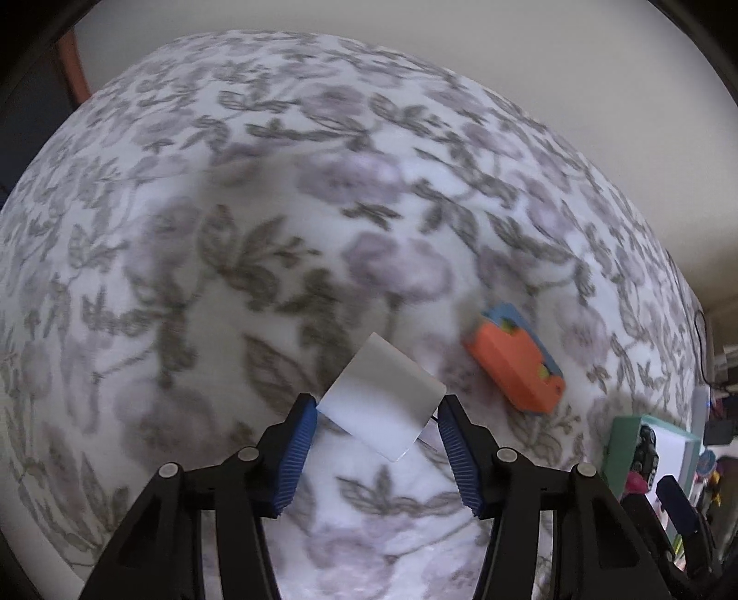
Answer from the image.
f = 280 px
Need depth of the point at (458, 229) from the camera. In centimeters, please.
Its depth is about 17.8 centimeters.

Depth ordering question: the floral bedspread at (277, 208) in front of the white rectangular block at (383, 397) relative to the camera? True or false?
false

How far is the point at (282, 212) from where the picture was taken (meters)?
The point at (282, 212) sits about 0.158 meters away.

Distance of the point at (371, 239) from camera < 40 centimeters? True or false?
true

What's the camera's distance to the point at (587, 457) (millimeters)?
Around 157 millimeters.

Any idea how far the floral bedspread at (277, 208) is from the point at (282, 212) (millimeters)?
My estimate is 5 millimeters.

